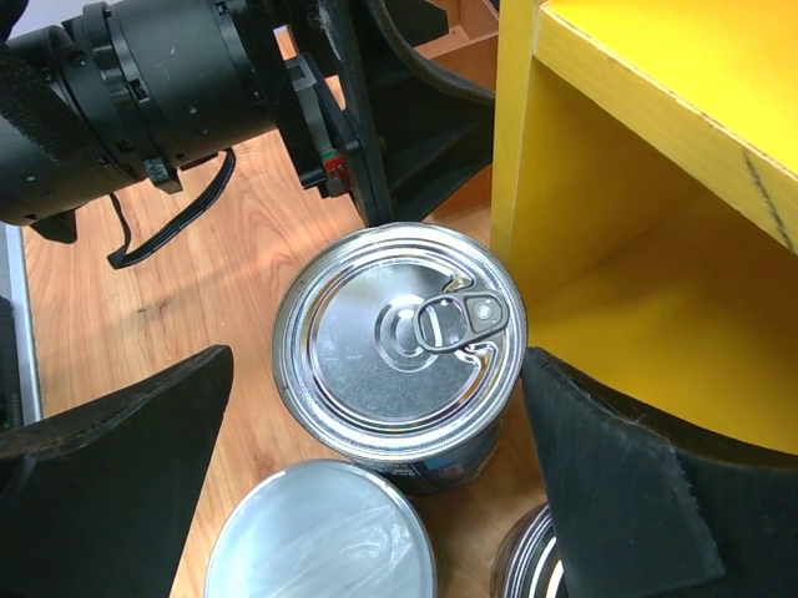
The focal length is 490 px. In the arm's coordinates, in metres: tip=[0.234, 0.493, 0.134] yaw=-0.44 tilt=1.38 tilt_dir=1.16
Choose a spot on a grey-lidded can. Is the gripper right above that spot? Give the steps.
Grey-lidded can: pixel (400, 341)
Going straight down, the gripper lands at: (374, 359)
Gap right in the image ~ 0.009 m
Gap up in the image ~ 0.002 m
Image right, in the arm's axes = (cos(yaw), sin(yaw)) = (cos(-0.44), sin(-0.44)) = (0.905, -0.426)
Image up, in the arm's axes = (-sin(yaw), cos(yaw)) = (0.426, 0.905)
Move = gap right * image right + gap up * image up = 0.009 * (0.905, -0.426) + 0.002 * (0.426, 0.905) = (0.009, -0.002) m
Target = tip + move = (0.234, 0.493) + (0.009, -0.002) = (0.243, 0.491) m
Length of the move = sqrt(0.009**2 + (-0.002)**2) = 0.009 m
Lined up (within 0.02 m)? 0.009 < 0.02, so yes
